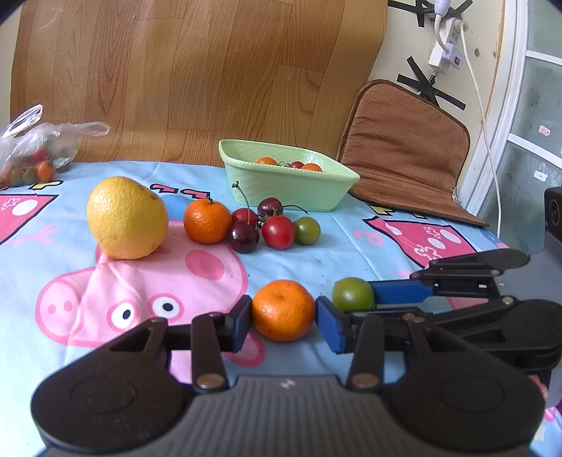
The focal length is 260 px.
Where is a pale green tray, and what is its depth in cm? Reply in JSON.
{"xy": [315, 191], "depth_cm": 30.1}
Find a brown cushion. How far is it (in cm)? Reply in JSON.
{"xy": [406, 149], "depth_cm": 51.4}
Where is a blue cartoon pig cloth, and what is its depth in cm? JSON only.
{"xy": [67, 298], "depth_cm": 12.6}
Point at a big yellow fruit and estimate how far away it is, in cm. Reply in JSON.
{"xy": [125, 214], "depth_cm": 14.6}
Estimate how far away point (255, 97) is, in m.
0.414
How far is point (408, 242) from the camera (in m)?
0.307
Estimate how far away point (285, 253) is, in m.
0.231
